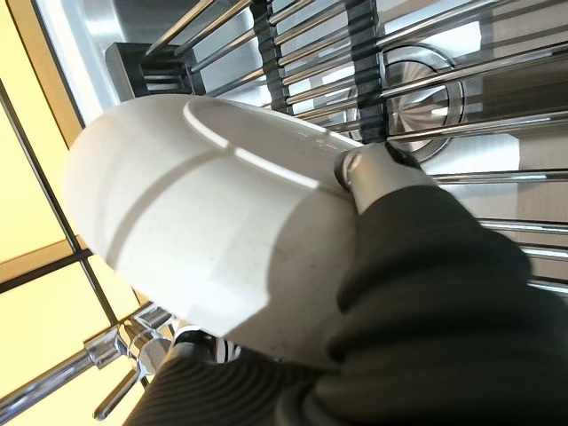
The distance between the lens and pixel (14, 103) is 301 millimeters.
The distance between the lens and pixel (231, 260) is 75 millimeters.
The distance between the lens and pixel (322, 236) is 77 millimeters.
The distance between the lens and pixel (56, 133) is 328 millimeters.
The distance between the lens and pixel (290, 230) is 77 millimeters.
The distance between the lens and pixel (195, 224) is 79 millimeters.
